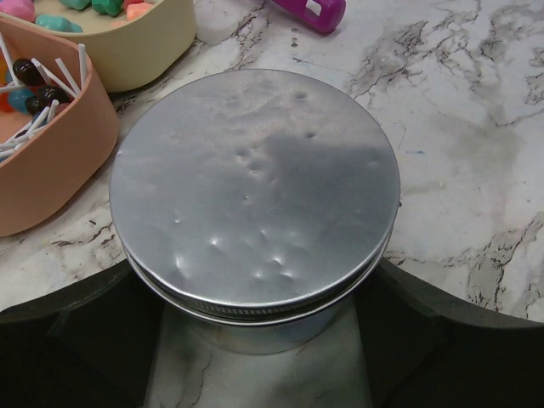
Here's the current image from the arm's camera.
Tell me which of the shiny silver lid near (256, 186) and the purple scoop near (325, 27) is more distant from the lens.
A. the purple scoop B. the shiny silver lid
A

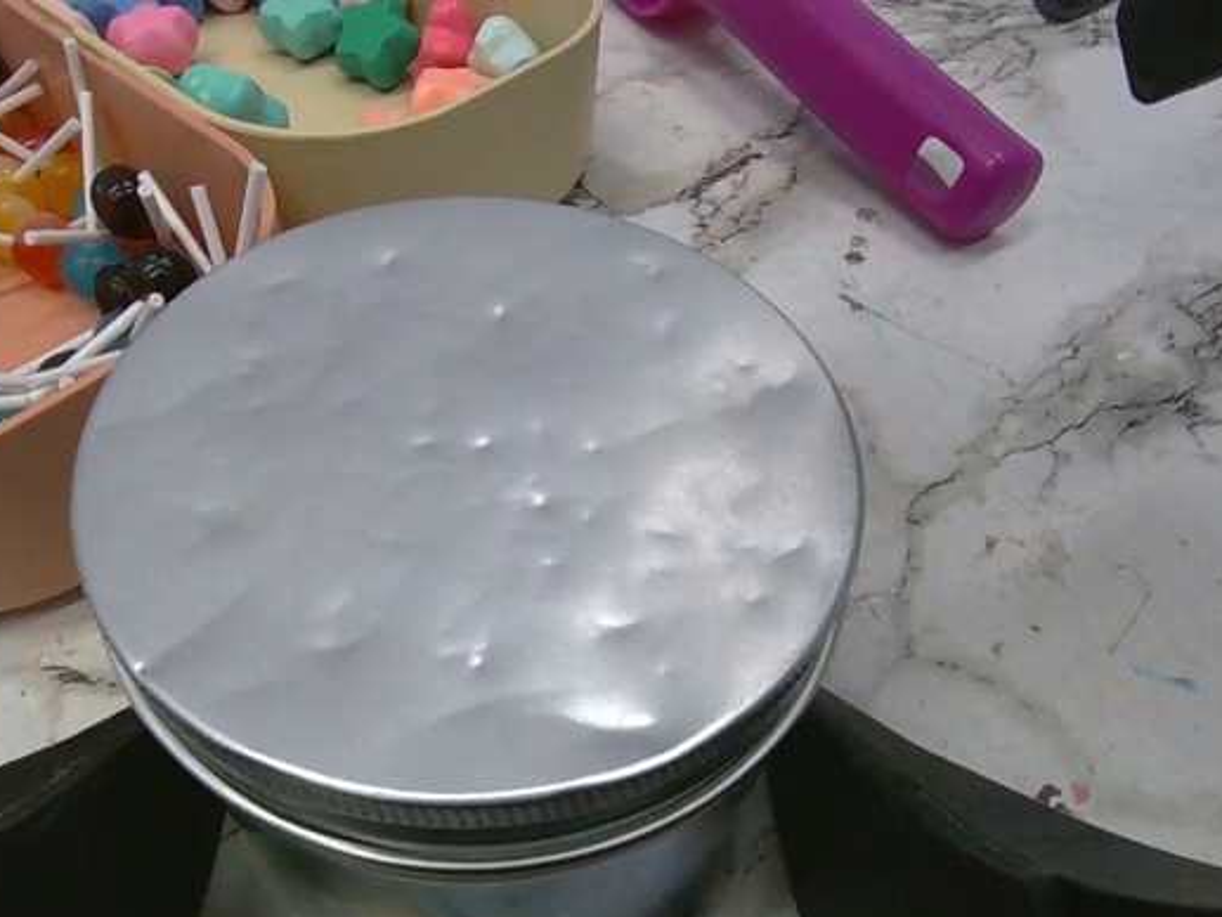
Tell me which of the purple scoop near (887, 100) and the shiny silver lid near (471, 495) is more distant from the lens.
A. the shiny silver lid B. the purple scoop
B

